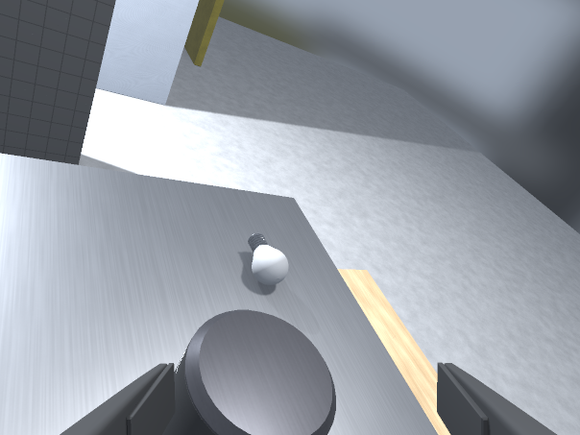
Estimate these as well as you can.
The real-world distance between the can at (x=251, y=385) and the bulb at (x=267, y=261) is approximately 220 mm.
Going straight from the spot at pixel (x=279, y=235) to the spot at pixel (x=324, y=423) covers 318 mm.
Depth comparison of the can at (x=251, y=385) and the spot at pixel (x=35, y=398): the farther is the spot at pixel (x=35, y=398).
The distance between the camera and the spot at pixel (x=324, y=423) comes out to 164 mm.
The difference in camera distance, the spot at pixel (x=456, y=245) minus the bulb at (x=267, y=261), is 2150 mm.
Comparing the spot at pixel (x=11, y=173) and the spot at pixel (x=279, y=235), the more distant object is the spot at pixel (x=279, y=235).
The distance between the lens and the spot at pixel (x=577, y=405) is 1778 mm.
The distance between the camera and the spot at pixel (x=126, y=111) comes out to 2012 mm.
